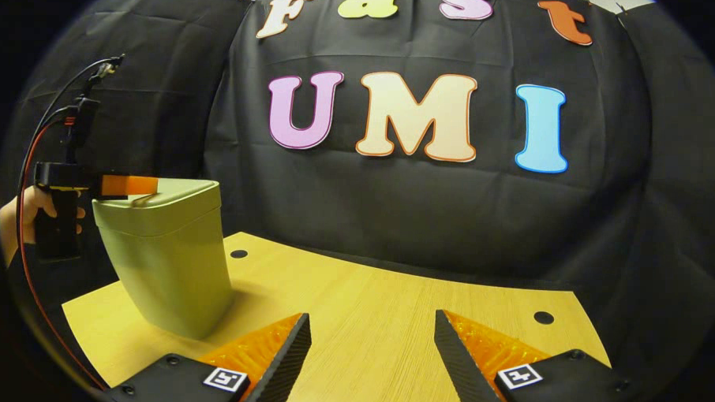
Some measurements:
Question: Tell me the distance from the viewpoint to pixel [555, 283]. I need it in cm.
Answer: That's 65.3 cm.

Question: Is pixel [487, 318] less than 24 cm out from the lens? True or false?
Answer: False

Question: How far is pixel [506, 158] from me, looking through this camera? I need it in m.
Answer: It's 0.649 m away.

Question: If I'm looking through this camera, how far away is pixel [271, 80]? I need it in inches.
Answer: Maybe 34.4 in.

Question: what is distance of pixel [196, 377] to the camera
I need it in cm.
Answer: Looks like 5.7 cm.

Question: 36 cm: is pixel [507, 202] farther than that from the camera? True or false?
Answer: True

